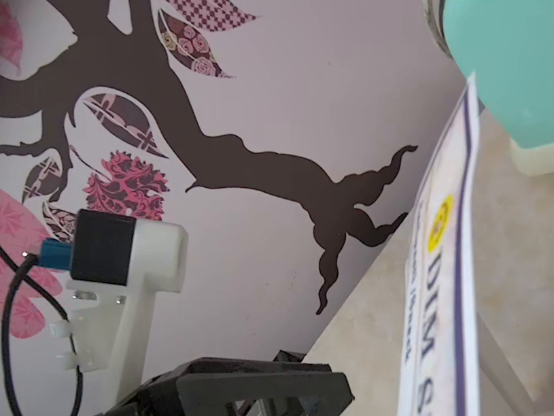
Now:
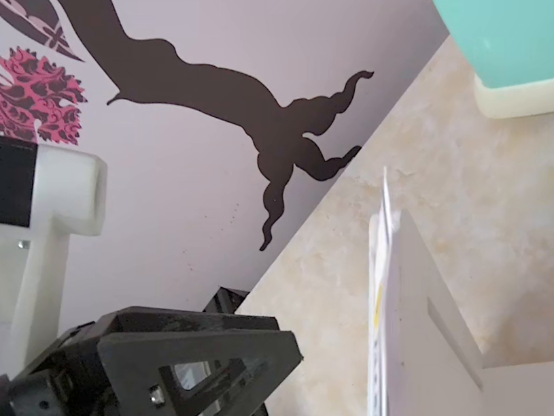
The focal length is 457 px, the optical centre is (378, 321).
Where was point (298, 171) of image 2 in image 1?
[350, 239]
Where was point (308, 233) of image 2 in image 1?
[361, 295]
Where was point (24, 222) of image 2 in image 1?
[122, 281]
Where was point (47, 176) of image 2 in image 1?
[142, 242]
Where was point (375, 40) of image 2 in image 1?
[413, 118]
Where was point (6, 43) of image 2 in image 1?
[108, 148]
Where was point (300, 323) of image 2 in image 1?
[354, 379]
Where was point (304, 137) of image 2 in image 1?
[355, 208]
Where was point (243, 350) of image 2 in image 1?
[299, 390]
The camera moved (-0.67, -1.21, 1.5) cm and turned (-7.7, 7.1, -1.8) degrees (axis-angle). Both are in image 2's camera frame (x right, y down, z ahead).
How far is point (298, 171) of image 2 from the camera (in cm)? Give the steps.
Same point in image 1: (350, 239)
Lens distortion: small, but non-square pixels can throw off triangulation
Depth ≈ 58.0 cm
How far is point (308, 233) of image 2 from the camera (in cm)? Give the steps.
Same point in image 1: (361, 295)
Lens distortion: small, but non-square pixels can throw off triangulation
Depth ≈ 54.5 cm
